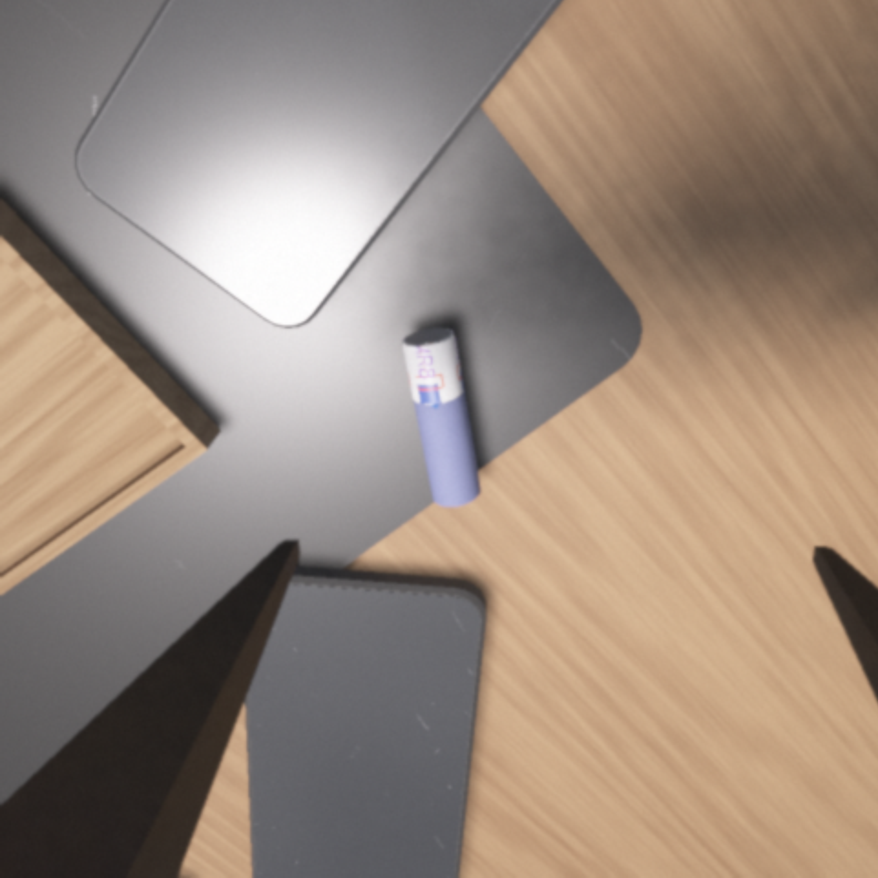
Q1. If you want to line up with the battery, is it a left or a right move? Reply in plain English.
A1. Pretty sure it's left.

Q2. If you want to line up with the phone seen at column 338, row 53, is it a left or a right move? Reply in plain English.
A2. Pretty sure it's left.

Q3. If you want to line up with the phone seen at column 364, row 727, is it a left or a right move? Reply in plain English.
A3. Pretty sure it's left.

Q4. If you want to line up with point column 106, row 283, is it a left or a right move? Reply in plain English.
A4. Pretty sure it's left.

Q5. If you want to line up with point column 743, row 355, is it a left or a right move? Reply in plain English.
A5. Pretty sure it's right.

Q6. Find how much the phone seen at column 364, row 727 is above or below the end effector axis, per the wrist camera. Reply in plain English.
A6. I'd say 11.7 cm down.

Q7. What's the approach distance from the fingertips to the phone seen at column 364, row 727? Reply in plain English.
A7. 5.7 cm more.

